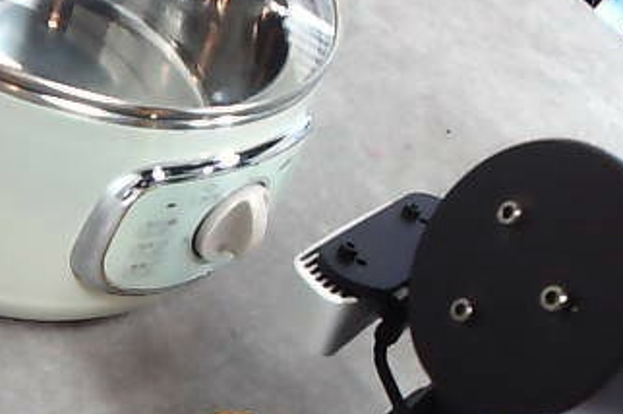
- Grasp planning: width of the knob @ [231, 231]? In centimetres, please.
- 4 centimetres
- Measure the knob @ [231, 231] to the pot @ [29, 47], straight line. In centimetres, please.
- 17 centimetres
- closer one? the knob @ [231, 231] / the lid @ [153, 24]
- the knob
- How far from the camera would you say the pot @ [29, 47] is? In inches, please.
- 18 inches
